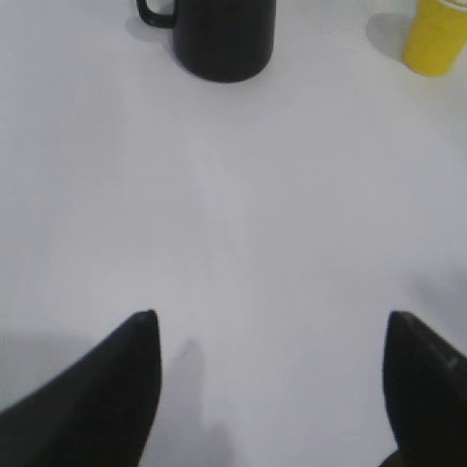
Question: What left/right and up/down correction puts the handle dead ahead of the jaws (inches)?
Answer: left by 3.7 inches; up by 3.2 inches

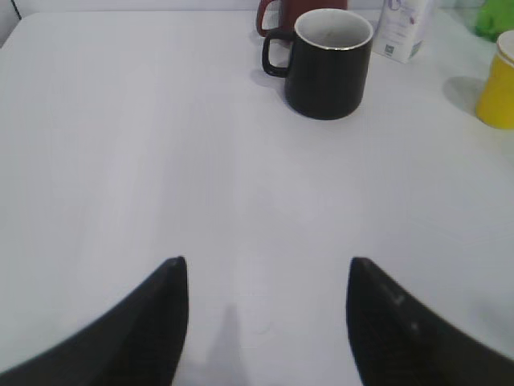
Question: What left/right and up/down correction puts the handle near 275,34 dead ahead of the jaws (inches)?
Answer: right by 0.6 inches; up by 2.6 inches

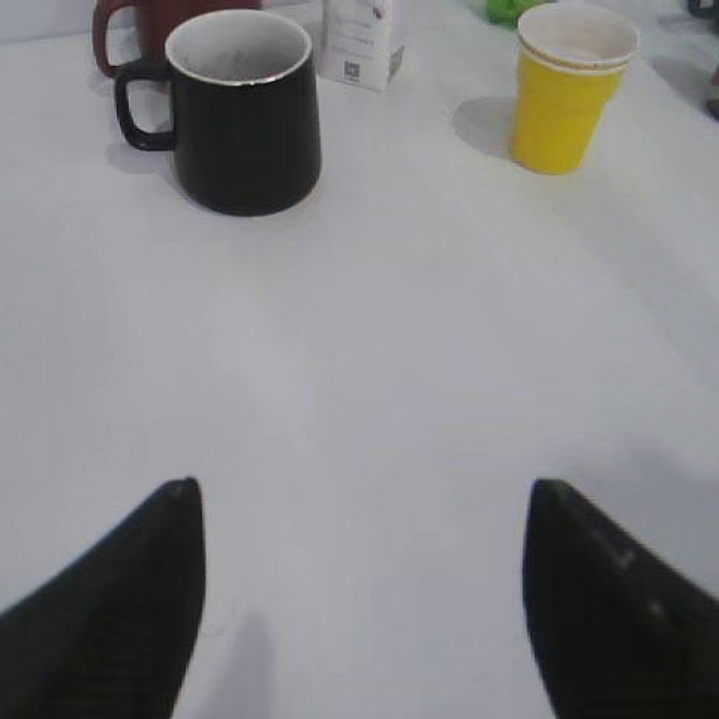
Question: What left/right and up/down correction puts the handle near 137,71 dead ahead of the jaws (inches)?
Answer: left by 4.8 inches; up by 2.4 inches

